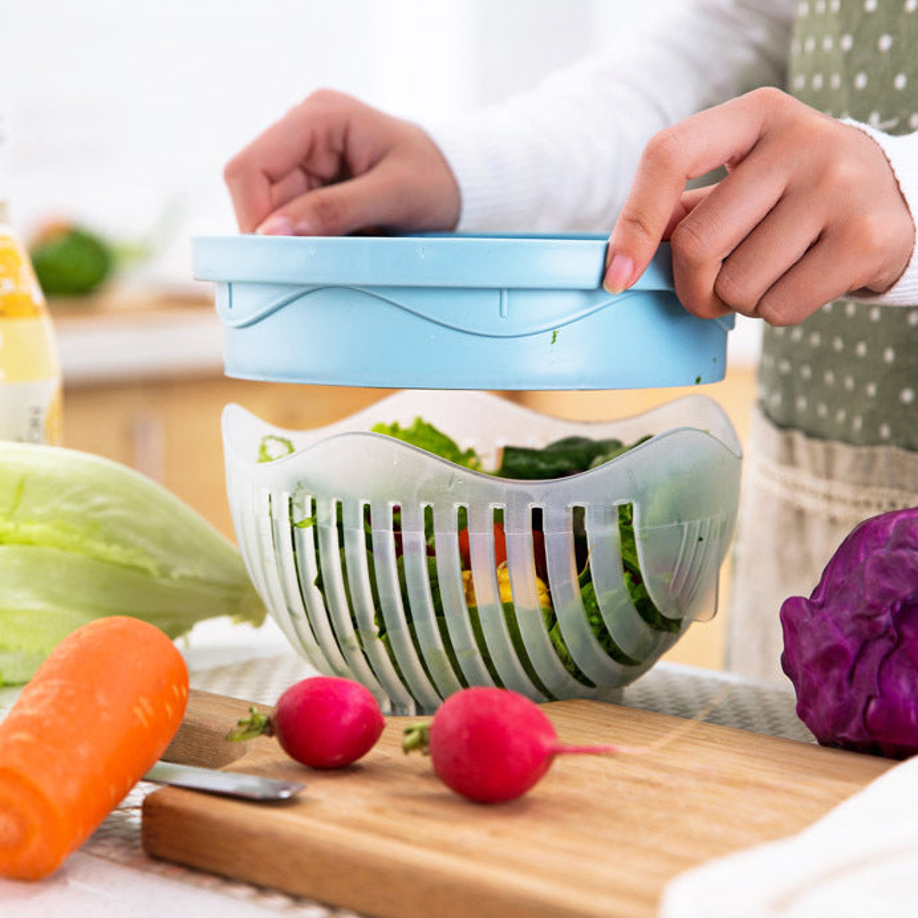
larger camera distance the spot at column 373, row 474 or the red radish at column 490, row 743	spot at column 373, row 474
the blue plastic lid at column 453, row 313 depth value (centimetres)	70.6
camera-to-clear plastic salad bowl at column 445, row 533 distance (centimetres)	74.0
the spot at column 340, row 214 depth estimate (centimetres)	88.9
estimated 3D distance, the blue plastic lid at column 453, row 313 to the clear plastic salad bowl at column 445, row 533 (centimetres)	8.5
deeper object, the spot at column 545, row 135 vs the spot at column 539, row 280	spot at column 545, row 135
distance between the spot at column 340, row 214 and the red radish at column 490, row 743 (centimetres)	31.4
